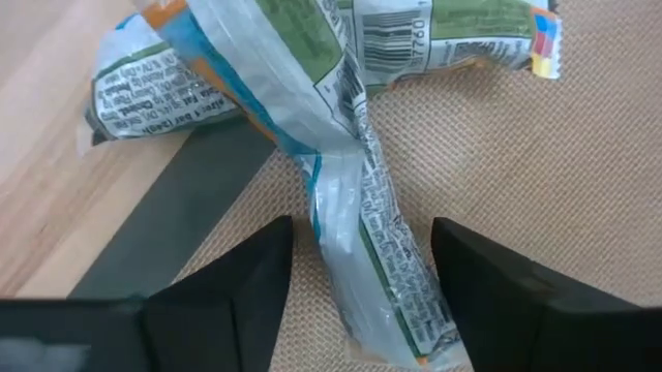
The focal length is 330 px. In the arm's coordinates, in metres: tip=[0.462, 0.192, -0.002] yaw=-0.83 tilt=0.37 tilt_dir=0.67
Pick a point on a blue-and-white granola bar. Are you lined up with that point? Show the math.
Blue-and-white granola bar: at (357, 221)
Going straight down, the gripper lands at: (362, 239)
Gap right in the picture ≈ -0.004 m
Gap up in the picture ≈ 0.009 m
Picture right, in the arm's axes = (cos(yaw), sin(yaw)) = (cos(-0.83), sin(-0.83)) = (0.675, -0.738)
Picture up, in the arm's axes = (-sin(yaw), cos(yaw)) = (0.738, 0.675)
Move = gap right × picture right + gap up × picture up = -0.004 × (0.675, -0.738) + 0.009 × (0.738, 0.675) = (0.004, 0.009) m
Goal = tip + move = (0.462, 0.192) + (0.004, 0.009) = (0.466, 0.201) m
Distance to move = √(0.004² + 0.009²) = 0.010 m
Lined up (within 0.02 m)? 0.010 < 0.02, so yes
